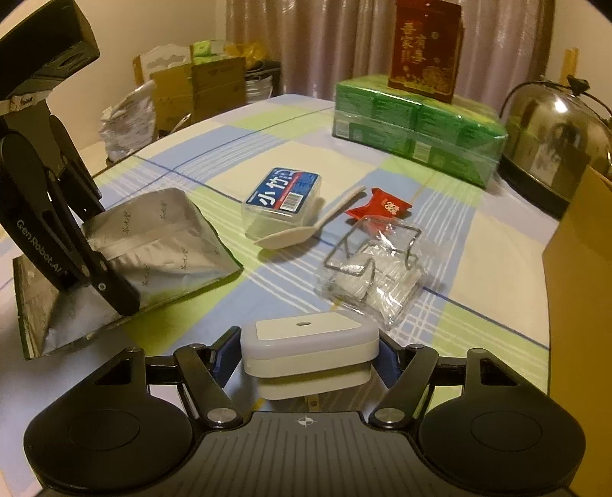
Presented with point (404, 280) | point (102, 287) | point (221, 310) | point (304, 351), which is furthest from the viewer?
point (404, 280)

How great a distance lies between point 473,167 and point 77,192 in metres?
0.459

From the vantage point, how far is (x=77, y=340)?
0.164 m

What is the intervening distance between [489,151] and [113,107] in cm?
122.9

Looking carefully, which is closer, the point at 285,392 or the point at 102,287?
the point at 285,392

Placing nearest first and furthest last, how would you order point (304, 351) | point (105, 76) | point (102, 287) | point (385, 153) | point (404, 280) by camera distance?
1. point (304, 351)
2. point (102, 287)
3. point (404, 280)
4. point (385, 153)
5. point (105, 76)

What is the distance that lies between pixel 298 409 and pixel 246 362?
0.055 m

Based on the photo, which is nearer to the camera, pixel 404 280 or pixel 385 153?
pixel 404 280

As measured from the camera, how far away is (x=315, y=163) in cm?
36.9

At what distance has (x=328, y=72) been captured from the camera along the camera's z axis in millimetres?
1257

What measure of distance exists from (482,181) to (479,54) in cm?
109.6

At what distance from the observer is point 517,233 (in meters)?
0.289

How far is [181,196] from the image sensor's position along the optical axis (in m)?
0.197

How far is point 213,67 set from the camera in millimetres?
956

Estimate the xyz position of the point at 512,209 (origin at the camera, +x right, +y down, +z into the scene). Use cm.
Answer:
(30.0, -8.0, 33.0)

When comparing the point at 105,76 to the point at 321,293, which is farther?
the point at 105,76

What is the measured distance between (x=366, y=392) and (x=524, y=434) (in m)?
0.123

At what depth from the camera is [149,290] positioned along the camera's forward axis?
181mm

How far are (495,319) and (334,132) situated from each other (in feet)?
1.222

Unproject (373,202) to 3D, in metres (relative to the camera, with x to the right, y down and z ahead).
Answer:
(0.068, -0.062, 0.276)

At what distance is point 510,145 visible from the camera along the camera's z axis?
366 mm

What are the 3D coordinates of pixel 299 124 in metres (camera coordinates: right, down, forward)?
(-0.009, -0.255, 0.479)

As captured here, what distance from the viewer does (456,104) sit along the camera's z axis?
1.223 ft
